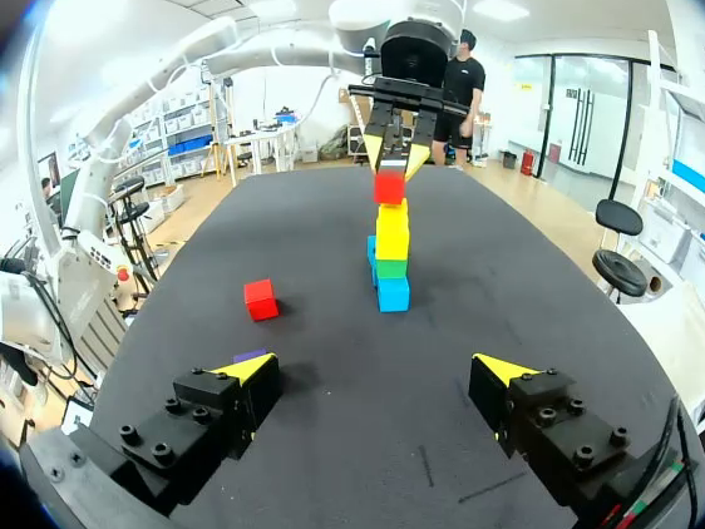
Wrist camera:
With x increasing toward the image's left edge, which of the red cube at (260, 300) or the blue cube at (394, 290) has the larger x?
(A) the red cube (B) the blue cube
A
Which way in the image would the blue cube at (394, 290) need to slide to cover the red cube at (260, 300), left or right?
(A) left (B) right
A
